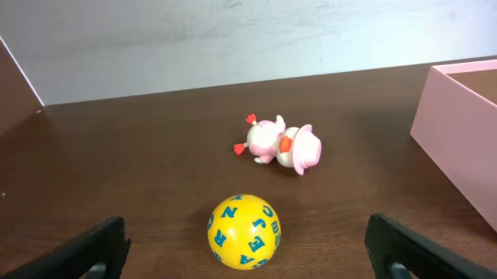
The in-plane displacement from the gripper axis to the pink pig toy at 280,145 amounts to 4 centimeters to the right and 7 centimeters down.
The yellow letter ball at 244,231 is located 12 centimeters from the end effector's fingertips.
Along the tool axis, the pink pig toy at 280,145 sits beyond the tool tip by 21 centimeters.
